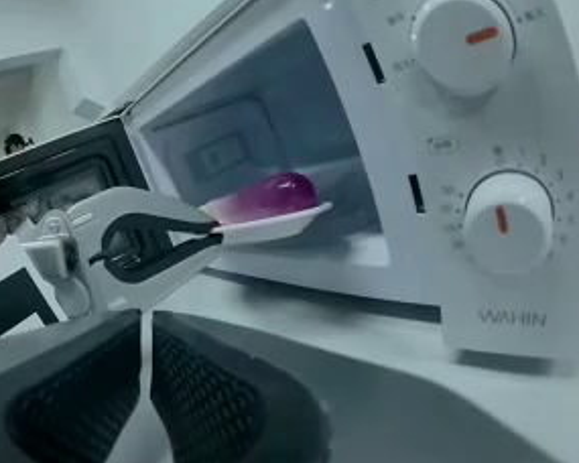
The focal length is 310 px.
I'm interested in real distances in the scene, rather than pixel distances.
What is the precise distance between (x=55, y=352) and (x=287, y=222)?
0.18m

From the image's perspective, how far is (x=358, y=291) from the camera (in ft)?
0.87

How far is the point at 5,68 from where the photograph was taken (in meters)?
1.44

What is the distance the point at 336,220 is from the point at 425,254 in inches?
4.71

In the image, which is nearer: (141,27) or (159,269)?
(159,269)

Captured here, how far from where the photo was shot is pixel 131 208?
193 mm

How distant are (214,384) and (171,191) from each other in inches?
14.28

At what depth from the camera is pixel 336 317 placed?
282 mm

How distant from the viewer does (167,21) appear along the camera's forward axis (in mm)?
1338

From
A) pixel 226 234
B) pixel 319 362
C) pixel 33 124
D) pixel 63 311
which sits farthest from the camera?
pixel 33 124

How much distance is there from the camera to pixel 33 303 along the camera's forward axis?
0.12 metres

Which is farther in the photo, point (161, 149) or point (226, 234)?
point (161, 149)

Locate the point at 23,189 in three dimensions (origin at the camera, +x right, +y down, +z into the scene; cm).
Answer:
(-32.1, -4.0, 27.9)

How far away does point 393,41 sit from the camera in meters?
0.13

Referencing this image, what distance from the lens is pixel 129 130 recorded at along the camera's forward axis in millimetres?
352

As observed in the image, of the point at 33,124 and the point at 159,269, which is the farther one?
the point at 33,124

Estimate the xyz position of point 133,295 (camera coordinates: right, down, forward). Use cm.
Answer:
(-10.3, 4.8, 19.5)

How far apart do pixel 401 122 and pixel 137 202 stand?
177mm

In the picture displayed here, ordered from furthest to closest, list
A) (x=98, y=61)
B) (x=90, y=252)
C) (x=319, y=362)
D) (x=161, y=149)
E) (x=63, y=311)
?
(x=98, y=61) > (x=161, y=149) > (x=90, y=252) > (x=63, y=311) > (x=319, y=362)

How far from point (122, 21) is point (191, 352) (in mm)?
2198

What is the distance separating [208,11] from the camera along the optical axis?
1.21 meters

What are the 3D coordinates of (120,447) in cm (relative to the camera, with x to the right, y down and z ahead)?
(-10.3, 16.4, 18.4)

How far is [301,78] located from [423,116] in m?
0.37
